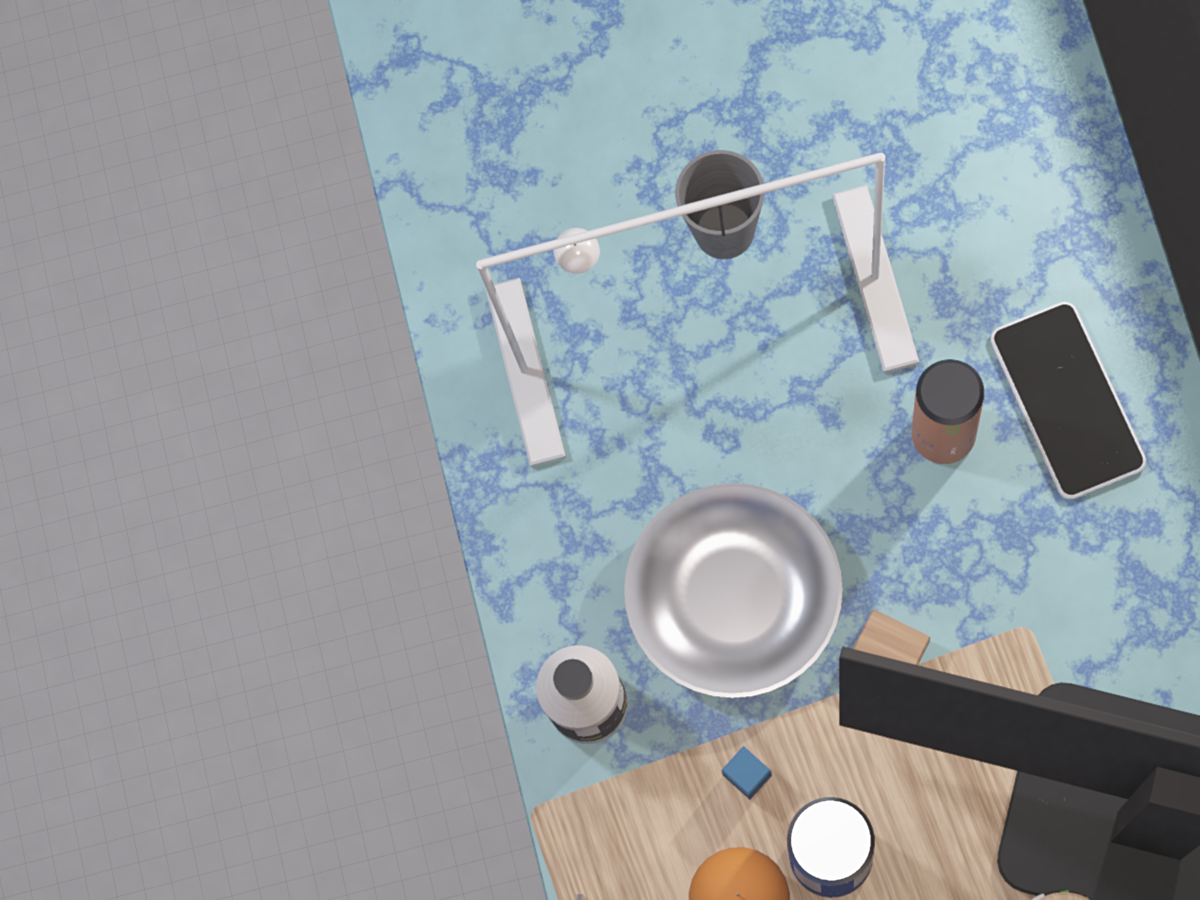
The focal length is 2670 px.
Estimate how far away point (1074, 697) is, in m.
2.122
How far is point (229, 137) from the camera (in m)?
3.185
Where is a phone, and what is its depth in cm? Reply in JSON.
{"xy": [1068, 401], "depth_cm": 218.3}
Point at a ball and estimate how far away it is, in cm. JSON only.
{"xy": [577, 254], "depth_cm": 196.3}
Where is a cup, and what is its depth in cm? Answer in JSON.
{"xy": [714, 182], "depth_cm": 208.3}
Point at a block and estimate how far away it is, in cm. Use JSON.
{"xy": [746, 772], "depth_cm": 210.3}
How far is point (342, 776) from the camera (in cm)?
298.5
